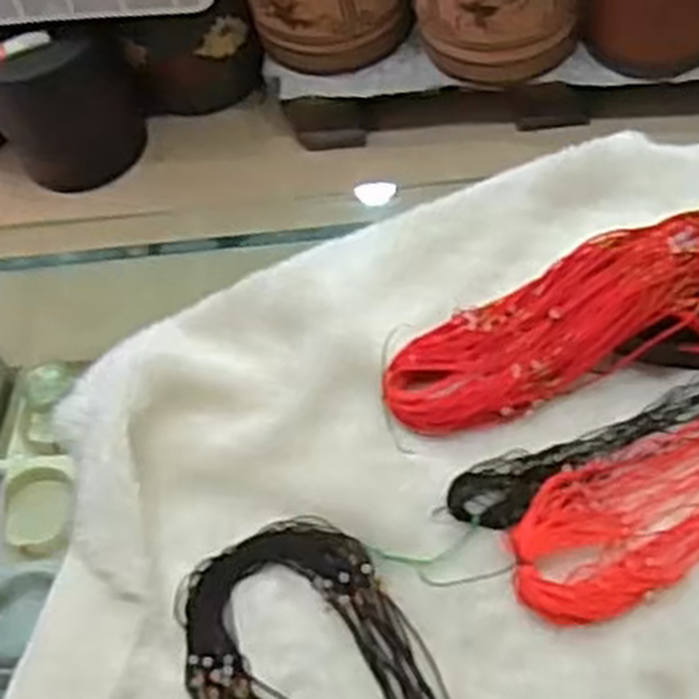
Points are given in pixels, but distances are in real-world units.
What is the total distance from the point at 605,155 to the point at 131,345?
1.079 ft

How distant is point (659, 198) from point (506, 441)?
0.702 ft

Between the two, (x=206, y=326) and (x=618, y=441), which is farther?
(x=206, y=326)

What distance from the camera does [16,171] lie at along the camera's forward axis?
2.153 metres

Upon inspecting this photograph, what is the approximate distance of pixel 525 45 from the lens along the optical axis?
1.787 metres

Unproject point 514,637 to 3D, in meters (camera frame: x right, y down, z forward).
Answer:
(0.085, 0.146, 0.533)

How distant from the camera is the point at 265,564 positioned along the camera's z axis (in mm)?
580

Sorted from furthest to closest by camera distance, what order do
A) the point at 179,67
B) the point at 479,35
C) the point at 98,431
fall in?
1. the point at 179,67
2. the point at 479,35
3. the point at 98,431

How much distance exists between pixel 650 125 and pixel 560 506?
151.4cm

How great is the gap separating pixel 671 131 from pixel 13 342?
140.7cm

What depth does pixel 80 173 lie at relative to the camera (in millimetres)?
2137

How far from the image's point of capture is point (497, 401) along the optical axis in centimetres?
59.5

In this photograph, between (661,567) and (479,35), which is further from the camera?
(479,35)

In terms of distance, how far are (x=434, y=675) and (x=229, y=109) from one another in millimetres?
1728

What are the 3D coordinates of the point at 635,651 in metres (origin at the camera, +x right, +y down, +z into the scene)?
(0.143, 0.150, 0.515)

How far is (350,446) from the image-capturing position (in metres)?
0.607

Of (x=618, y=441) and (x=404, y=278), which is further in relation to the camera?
(x=404, y=278)

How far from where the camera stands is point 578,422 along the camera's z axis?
59.3 cm

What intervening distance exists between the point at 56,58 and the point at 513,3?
818mm

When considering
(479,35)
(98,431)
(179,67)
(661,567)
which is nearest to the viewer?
(661,567)

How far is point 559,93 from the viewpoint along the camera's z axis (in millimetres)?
1910

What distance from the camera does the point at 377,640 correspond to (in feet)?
1.783

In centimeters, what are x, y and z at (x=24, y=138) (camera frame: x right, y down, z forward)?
(-61.1, -40.5, 206.5)
